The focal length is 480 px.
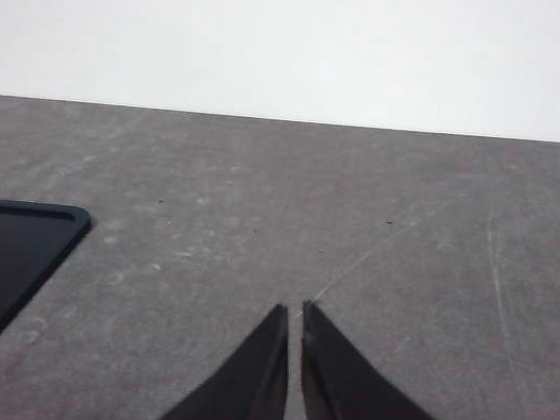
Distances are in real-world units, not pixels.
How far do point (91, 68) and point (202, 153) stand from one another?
261mm

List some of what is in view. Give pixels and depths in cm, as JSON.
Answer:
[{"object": "tray", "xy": [19, 238], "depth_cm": 40.1}]

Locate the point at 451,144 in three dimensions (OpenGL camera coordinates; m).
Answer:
(0.245, 0.094, -0.680)

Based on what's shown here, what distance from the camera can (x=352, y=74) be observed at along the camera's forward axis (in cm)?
68.6

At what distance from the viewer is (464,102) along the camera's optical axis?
2.259 feet

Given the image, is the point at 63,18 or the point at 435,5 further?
the point at 63,18

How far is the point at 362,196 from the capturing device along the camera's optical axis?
0.52 meters

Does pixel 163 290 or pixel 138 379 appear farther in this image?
pixel 163 290

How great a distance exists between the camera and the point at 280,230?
0.44 m

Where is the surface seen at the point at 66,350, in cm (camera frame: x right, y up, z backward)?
(-13.1, -8.6, -30.2)

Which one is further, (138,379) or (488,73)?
(488,73)

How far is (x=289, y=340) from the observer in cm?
31.7

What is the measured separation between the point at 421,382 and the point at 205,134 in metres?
0.46

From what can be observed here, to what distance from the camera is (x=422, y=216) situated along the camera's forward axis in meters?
0.48

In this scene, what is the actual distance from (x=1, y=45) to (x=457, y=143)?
2.224 ft

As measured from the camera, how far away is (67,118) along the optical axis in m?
0.68

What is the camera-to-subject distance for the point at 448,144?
26.76 inches

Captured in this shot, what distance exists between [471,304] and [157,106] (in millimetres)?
550
